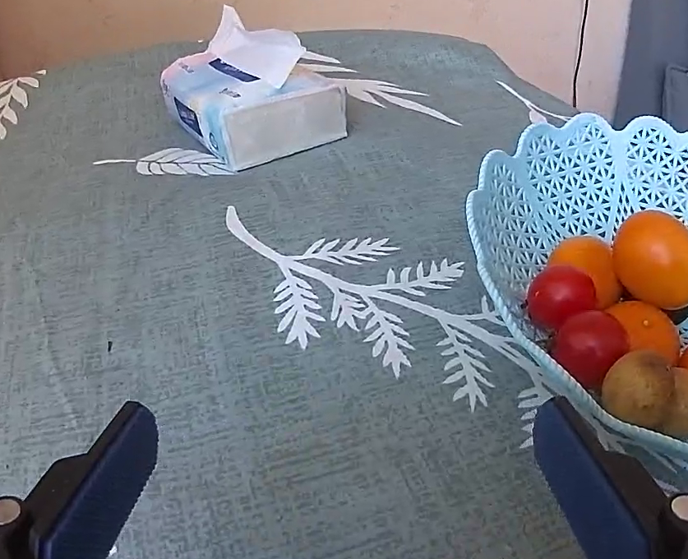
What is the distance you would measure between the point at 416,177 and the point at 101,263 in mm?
194

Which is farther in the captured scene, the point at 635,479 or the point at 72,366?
the point at 72,366

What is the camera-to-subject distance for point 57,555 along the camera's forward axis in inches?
2.27

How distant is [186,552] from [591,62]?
157.9 cm

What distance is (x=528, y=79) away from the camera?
4.208 feet

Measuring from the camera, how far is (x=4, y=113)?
385 millimetres

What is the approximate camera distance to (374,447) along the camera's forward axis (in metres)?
0.173

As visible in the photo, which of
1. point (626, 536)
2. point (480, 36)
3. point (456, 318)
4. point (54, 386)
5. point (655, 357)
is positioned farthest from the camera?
point (480, 36)

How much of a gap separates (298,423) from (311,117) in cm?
21.6

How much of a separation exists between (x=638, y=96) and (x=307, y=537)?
1590 mm

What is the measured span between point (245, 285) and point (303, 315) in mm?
34

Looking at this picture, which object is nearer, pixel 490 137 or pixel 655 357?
pixel 655 357

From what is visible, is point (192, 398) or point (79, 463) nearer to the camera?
point (79, 463)

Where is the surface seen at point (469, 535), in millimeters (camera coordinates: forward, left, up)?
(145, -40, -83)

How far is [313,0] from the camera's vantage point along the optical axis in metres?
1.026

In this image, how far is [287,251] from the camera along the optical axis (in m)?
0.255

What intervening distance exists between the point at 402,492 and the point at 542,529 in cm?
5.0

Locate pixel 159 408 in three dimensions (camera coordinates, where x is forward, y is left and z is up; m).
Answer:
(0.183, 0.071, -0.050)

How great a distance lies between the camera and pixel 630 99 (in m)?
1.320

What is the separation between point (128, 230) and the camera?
0.873ft

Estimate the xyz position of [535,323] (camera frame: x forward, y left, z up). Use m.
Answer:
(0.185, -0.074, -0.017)

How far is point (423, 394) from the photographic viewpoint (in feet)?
0.626

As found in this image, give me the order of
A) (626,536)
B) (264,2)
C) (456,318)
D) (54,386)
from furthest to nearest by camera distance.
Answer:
1. (264,2)
2. (456,318)
3. (54,386)
4. (626,536)
